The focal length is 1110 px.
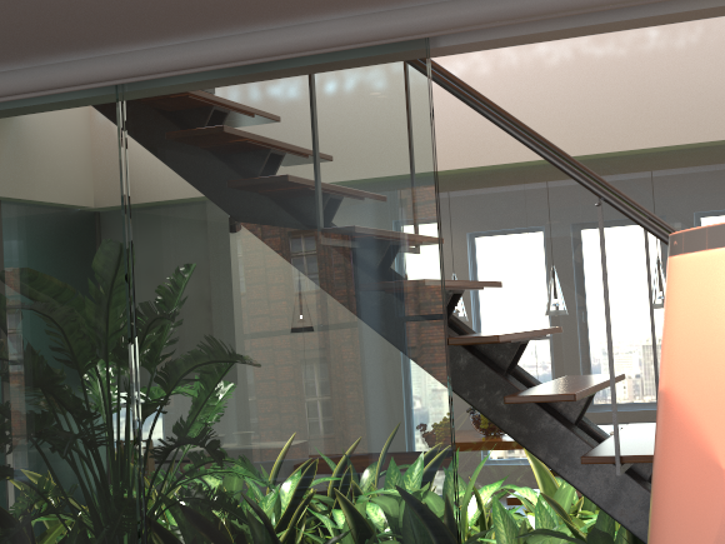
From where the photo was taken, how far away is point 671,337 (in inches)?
29.6

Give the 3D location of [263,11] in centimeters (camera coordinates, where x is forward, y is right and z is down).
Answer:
(274, -24, -64)

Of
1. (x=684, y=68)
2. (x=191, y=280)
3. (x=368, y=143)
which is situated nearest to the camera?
(x=368, y=143)

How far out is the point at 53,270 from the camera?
10.6 feet

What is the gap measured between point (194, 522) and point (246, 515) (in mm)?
160

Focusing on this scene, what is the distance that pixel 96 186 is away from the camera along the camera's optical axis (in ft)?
10.4

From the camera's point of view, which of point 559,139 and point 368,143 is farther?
point 559,139

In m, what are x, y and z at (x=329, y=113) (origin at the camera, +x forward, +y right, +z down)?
(2.91, -0.09, -0.41)

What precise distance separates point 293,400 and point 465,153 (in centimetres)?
252

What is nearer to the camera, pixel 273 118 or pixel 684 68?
pixel 273 118

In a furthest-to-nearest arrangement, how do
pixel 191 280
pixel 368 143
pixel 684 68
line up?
pixel 684 68, pixel 191 280, pixel 368 143

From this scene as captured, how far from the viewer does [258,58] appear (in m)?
2.91

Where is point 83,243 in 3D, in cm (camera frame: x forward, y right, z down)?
(320, -78, -8)

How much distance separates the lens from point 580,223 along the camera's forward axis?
512 cm

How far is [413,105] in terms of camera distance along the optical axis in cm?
282

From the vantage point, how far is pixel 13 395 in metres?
3.28

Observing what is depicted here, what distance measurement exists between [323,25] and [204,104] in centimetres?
44

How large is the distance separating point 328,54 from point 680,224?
2.57 m

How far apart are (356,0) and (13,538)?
1.82 m

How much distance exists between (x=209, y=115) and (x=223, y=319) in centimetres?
55

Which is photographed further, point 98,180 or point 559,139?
point 559,139

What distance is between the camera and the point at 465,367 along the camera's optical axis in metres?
3.27

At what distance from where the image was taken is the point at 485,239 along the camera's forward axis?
5301 millimetres
